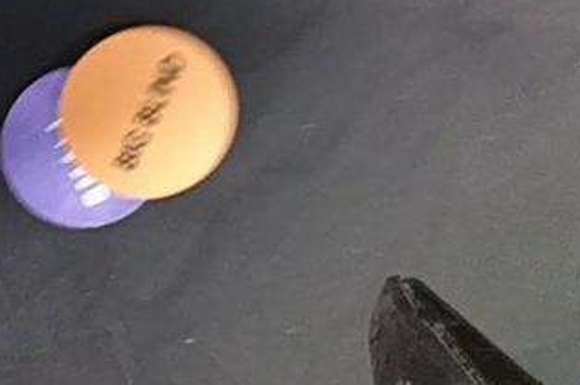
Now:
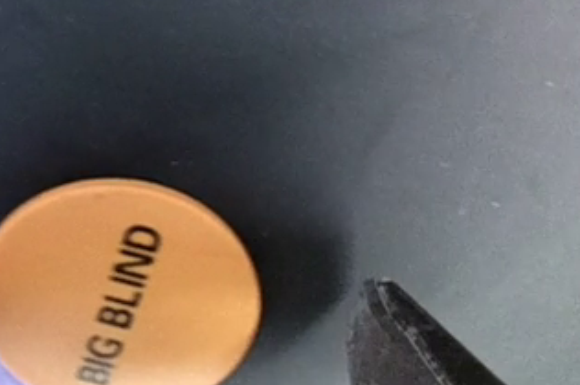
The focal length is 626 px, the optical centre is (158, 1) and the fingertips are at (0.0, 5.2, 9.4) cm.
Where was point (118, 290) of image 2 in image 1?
[154, 97]
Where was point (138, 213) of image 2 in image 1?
[173, 47]
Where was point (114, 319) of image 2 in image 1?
[149, 116]
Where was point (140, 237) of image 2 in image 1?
[173, 61]
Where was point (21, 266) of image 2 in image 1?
[93, 80]
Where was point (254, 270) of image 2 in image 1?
[236, 92]
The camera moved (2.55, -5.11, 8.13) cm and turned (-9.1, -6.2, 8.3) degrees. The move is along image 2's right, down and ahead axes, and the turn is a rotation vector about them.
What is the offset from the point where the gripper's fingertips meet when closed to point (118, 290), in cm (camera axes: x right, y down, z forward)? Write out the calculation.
Same point in image 1: (154, 97)
Lens distortion: noticeable, but triangulation still works here
Corrected for the turn = (154, 97) rotated by (9.1, 6.2, -8.3) degrees = (228, -8)
Parallax in y = -8 - 290 = -298 px
Pixels from centre = -8 - 1 = -9 px
Depth = (focal length × move down - pixels from centre × move ahead) / parallax = (626 × (-5.11) - (-9) × 8.13) / (-298) = (-3198.86 - (-73.17)) / (-298) = -3125.69 / (-298) = 10.5 cm
Right of the camera ≈ -0.7 cm
Down from the camera ≈ 5.2 cm
Offset = (right, down, depth) - fingertips = (-0.7, 5.2, 10.5) - (0.0, 5.2, 9.4) = (-0.7, 0.0, 1.1) cm
Between the fingers? maybe
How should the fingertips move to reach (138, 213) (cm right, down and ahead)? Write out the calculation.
Same point in image 1: (173, 47)
Lens distortion: small
Corrected for the turn = (173, 47) rotated by (9.1, 6.2, -8.3) degrees = (241, -60)
Parallax in y = -60 - 213 = -273 px
Pixels from centre = -60 - 1 = -61 px
Depth = (focal length × move down - pixels from centre × move ahead) / parallax = (626 × (-5.11) - (-61) × 8.13) / (-273) = (-3198.86 - (-495.93)) / (-273) = -2702.93 / (-273) = 9.9 cm
Right of the camera ≈ -0.3 cm
Down from the camera ≈ 3.5 cm
Offset = (right, down, depth) - fingertips = (-0.3, 3.5, 9.9) - (0.0, 5.2, 9.4) = (-0.3, -1.7, 0.5) cm
Between the fingers? maybe
